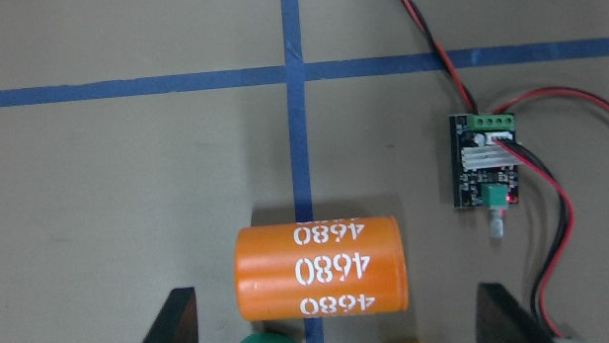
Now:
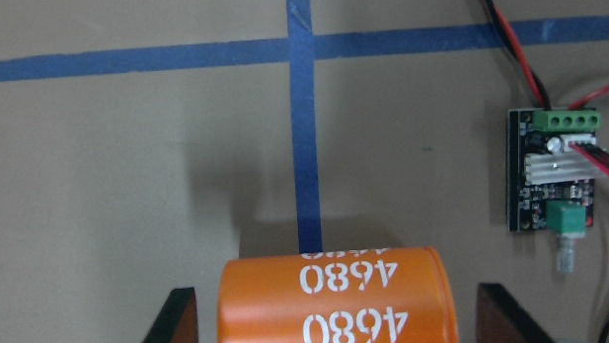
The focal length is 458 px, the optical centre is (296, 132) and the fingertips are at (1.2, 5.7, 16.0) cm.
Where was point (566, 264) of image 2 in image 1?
[496, 231]
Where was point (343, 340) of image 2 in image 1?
[324, 276]
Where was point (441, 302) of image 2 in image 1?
[394, 250]
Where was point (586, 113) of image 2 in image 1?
[503, 116]
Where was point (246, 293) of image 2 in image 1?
[254, 245]
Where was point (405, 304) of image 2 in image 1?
[368, 251]
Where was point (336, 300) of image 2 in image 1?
[319, 249]
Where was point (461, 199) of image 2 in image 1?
[417, 183]
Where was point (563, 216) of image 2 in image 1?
[490, 193]
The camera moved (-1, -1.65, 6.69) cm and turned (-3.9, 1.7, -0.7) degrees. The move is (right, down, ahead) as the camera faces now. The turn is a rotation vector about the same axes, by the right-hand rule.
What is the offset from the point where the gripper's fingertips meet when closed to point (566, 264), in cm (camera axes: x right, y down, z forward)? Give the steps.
Same point in image 1: (496, 231)
Lens distortion: small
Without the rotation = (496, 231) rotated by (3.9, -1.7, 0.7) degrees = (477, 200)
Disparity in x = 477 - 566 = -89 px
Pixels from centre = 477 - 296 = 181 px
Depth = (focal length · move right - pixels from centre · move ahead) / disparity = (458 · (-1) - 181 · 6.69) / (-89) = (-458 - 1210.89) / (-89) = -1668.89 / (-89) = 18.8 cm
Right of the camera = (x - centre x) · depth / focal length = (566 - 296) · 18.8 / 458 = 11.1 cm
Down from the camera = (y - centre y) · depth / focal length = (264 - 132) · 18.8 / 458 = 5.4 cm
Offset = (right, down, depth) - fingertips = (11.1, 5.4, 18.8) - (1.2, 5.7, 16.0) = (9.9, -0.3, 2.8) cm
Would the fingertips close on that exact spot? no
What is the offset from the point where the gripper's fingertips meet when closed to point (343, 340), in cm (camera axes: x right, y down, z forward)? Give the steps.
Same point in image 1: (324, 276)
Lens distortion: small
Without the rotation = (324, 276) rotated by (3.9, -1.7, 0.7) degrees = (308, 242)
Disparity in y = 242 - 340 = -98 px
Pixels from centre = 242 - 132 = 110 px
Depth = (focal length · move down - pixels from centre · move ahead) / disparity = (458 · (-1.65) - 110 · 6.69) / (-98) = (-755.7 - 735.9) / (-98) = -1491.6 / (-98) = 15.2 cm
Right of the camera = (x - centre x) · depth / focal length = (343 - 296) · 15.2 / 458 = 1.6 cm
Down from the camera = (y - centre y) · depth / focal length = (340 - 132) · 15.2 / 458 = 6.9 cm
Offset = (right, down, depth) - fingertips = (1.6, 6.9, 15.2) - (1.2, 5.7, 16.0) = (0.4, 1.2, -0.8) cm
Would the fingertips close on that exact spot? maybe
